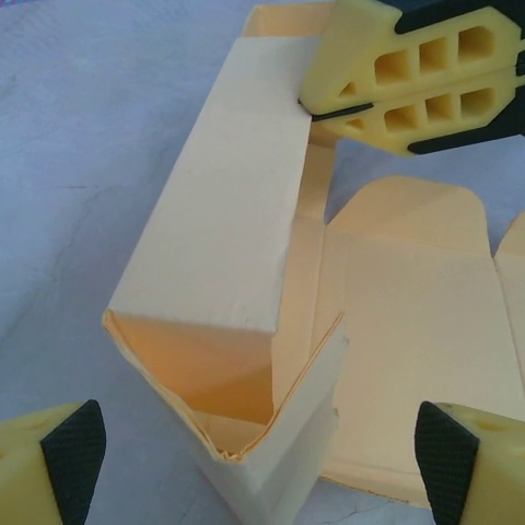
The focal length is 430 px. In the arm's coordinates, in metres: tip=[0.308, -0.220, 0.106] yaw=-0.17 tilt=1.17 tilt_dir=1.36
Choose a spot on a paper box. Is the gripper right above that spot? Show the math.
Paper box: pixel (270, 322)
Where the gripper would land: (233, 513)
Error right in the picture ~ 0.001 m
Error up in the picture ~ 0.017 m
Picture right, in the arm's axes = (cos(yaw), sin(yaw)) = (cos(-0.17), sin(-0.17)) = (0.986, -0.169)
Picture up, in the arm's axes = (-sin(yaw), cos(yaw)) = (0.169, 0.986)
Move = error right * picture right + error up * picture up = 0.001 * (0.986, -0.169) + 0.017 * (0.169, 0.986) = (0.004, 0.017) m
Target = tip + move = (0.308, -0.220) + (0.004, 0.017) = (0.312, -0.203) m
Length of the move = sqrt(0.004**2 + 0.017**2) = 0.017 m
Lined up (within 0.02 m)? 0.017 < 0.02, so yes
